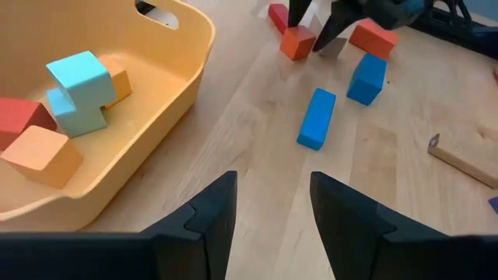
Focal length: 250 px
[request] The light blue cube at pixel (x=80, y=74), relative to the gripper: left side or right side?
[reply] left
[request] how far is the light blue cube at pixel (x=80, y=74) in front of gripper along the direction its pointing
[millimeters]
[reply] 84
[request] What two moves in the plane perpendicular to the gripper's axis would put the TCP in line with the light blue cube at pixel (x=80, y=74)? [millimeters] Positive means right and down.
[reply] -130, -41
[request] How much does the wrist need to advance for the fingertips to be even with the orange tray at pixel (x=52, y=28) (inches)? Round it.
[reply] 5
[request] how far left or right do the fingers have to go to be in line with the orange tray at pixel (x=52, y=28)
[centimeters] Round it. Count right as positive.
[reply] -18
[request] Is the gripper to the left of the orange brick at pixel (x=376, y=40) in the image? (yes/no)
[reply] Yes
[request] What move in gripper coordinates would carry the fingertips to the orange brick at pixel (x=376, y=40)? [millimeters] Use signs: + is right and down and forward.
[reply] 169, -71, 293
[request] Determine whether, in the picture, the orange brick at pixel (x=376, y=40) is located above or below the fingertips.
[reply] Above
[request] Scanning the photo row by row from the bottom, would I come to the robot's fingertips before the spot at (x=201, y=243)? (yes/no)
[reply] No
